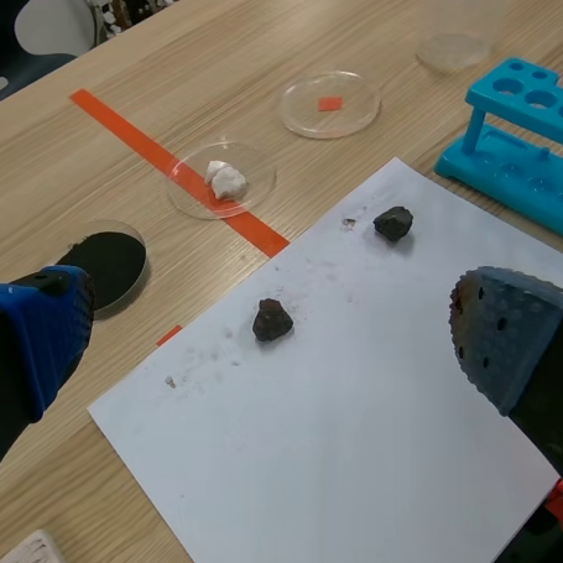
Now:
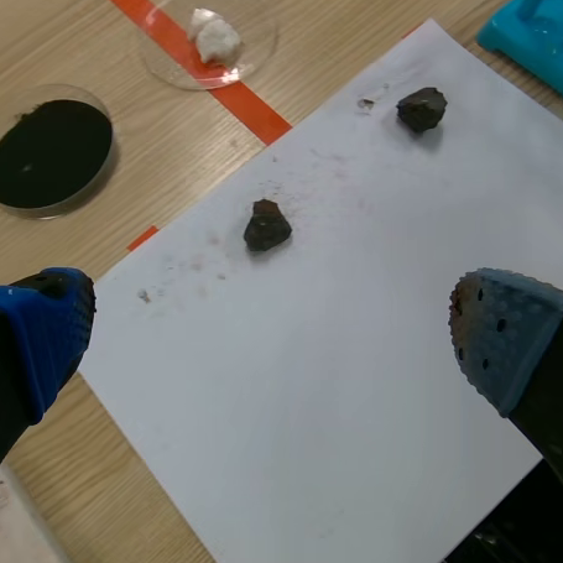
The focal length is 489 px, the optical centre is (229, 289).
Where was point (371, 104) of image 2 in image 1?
[353, 222]
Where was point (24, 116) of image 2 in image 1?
[75, 246]
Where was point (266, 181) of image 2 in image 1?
[270, 285]
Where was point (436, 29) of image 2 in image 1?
[400, 164]
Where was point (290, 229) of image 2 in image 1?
[291, 321]
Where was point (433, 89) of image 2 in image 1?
[401, 207]
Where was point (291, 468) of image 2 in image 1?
[301, 528]
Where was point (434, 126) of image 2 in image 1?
[405, 235]
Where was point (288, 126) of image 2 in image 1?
[287, 242]
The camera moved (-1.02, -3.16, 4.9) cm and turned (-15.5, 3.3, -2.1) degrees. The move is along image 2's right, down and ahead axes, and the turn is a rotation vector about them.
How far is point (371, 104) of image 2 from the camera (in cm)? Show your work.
Match in image 1: (353, 222)
Lens distortion: small
Corrected for the turn = (353, 222) rotated by (15.5, -3.3, 2.1) degrees = (337, 85)
Shift in x = 337 − 371 = -34 px
Pixels from centre = 337 − 229 = 108 px
Depth = (focal length × move right − pixels from centre × move ahead) / shift = (489 × (-1.02) − 108 × 4.9) / (-34) = (-498.78 − 529.2) / (-34) = -1027.98 / (-34) = 30.2 cm
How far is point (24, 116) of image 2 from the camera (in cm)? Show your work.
Match in image 1: (75, 246)
Lens distortion: small
Corrected for the turn = (75, 246) rotated by (15.5, -3.3, 2.1) degrees = (36, 97)
Shift in y = 97 − 116 = -19 px
Pixels from centre = 97 − 289 = -192 px
Depth = (focal length × move down − pixels from centre × move ahead) / shift = (489 × (-3.16) − (-192) × 4.9) / (-19) = (-1545.24 − (-940.8)) / (-19) = -604.44 / (-19) = 31.8 cm
